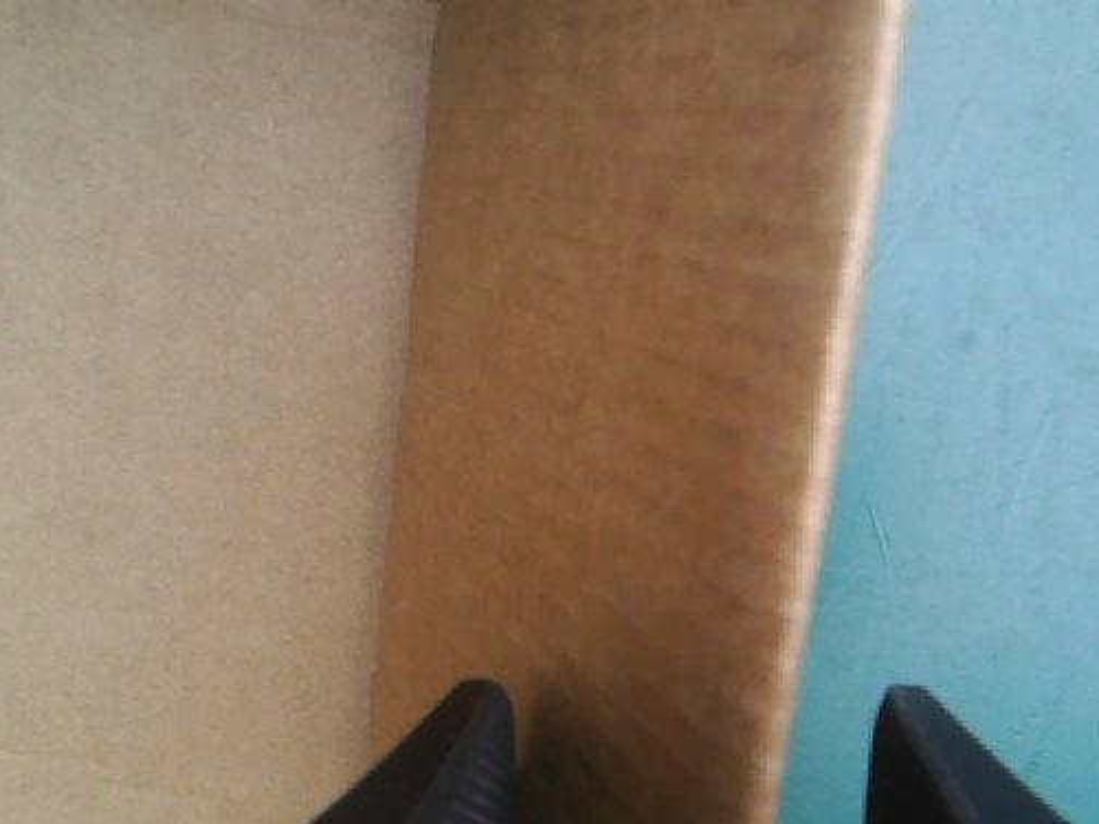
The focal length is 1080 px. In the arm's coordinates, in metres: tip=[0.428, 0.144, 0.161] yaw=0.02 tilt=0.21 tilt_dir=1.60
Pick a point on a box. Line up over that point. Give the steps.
Box: at (642, 332)
Going straight down, the gripper lands at: (693, 761)
Offset right in the picture ≈ -0.006 m
Offset up in the picture ≈ 0.048 m
Picture right, in the arm's axes = (cos(yaw), sin(yaw)) = (cos(0.02), sin(0.02)) = (1.000, 0.020)
Picture up, in the arm's axes = (-sin(yaw), cos(yaw)) = (-0.020, 1.000)
Move = offset right * picture right + offset up * picture up = -0.006 * (1.000, 0.020) + 0.048 * (-0.020, 1.000) = (-0.007, 0.048) m
New position = tip + move = (0.428, 0.144) + (-0.007, 0.048) = (0.421, 0.192) m
Distance to move = sqrt((-0.007)^2 + 0.048^2) = 0.049 m
Already lined up (within 0.02 m)? 0.049 >= 0.02, so no
